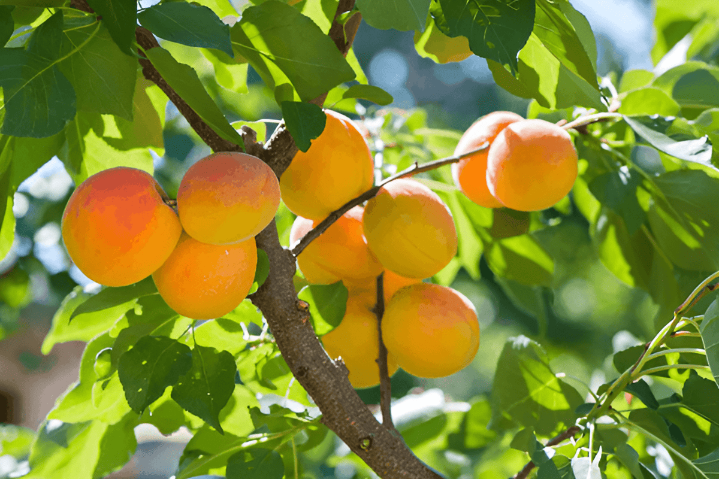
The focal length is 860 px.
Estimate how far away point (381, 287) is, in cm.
45.2
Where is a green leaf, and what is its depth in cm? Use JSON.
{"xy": [97, 69], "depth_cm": 33.9}
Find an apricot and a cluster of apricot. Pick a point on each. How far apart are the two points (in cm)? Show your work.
Apricot: at (119, 227), depth: about 32.6 cm
Cluster of apricot: at (378, 249), depth: about 41.4 cm
Offset across the image: about 10.1 cm
Depth offset = 41.4 - 32.6 = 8.8 cm
Total distance = sqrt(offset across the image^2 + depth offset^2) = sqrt(10.1^2 + 8.8^2) = 13.4 cm
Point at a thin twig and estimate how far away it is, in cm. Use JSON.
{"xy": [374, 193], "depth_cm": 41.7}
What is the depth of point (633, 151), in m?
0.478
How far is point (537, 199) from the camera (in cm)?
42.0
